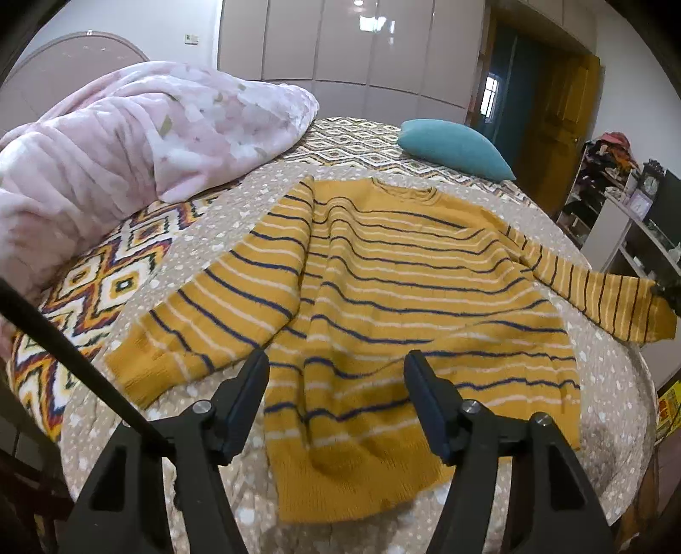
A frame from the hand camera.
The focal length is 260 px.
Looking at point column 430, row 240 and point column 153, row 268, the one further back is point column 430, row 240.
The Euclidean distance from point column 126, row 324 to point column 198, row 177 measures 12 in.
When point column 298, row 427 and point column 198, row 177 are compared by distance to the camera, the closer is point column 298, row 427.
